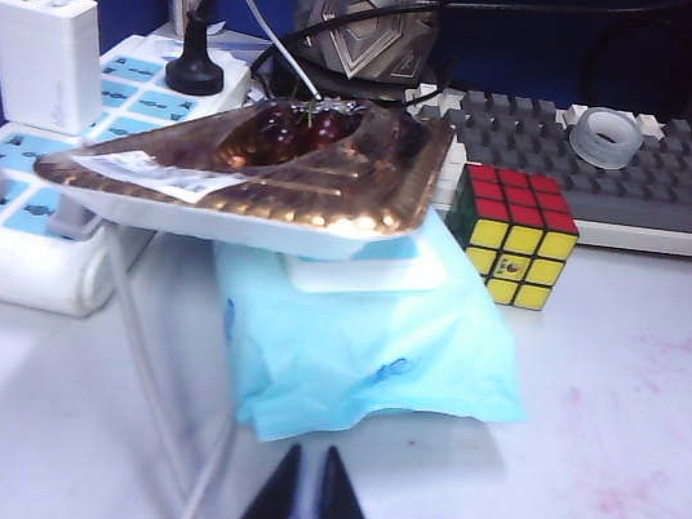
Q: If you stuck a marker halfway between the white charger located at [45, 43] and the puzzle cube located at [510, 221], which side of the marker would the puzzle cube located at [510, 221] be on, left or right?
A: right
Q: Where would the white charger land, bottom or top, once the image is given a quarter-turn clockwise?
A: top
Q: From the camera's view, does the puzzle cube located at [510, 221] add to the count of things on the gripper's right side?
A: yes
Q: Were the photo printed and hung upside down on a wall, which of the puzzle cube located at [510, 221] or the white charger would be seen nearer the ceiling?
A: the puzzle cube
